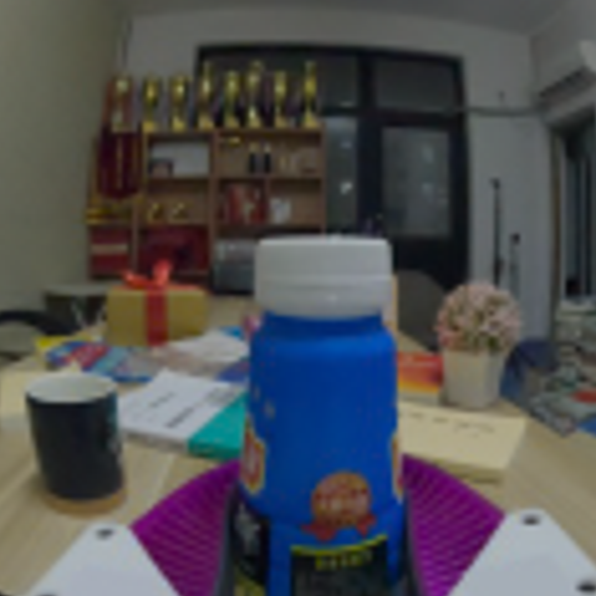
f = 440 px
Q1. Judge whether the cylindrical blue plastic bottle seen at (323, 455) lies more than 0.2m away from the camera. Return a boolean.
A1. False

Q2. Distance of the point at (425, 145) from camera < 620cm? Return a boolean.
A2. True

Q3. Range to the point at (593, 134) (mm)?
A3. Roughly 2897mm

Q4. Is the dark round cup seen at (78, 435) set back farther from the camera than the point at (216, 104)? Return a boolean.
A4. False

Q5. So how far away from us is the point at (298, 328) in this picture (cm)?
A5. Roughly 9.8cm

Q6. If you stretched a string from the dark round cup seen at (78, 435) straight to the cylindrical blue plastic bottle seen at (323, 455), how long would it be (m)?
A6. Roughly 0.277m

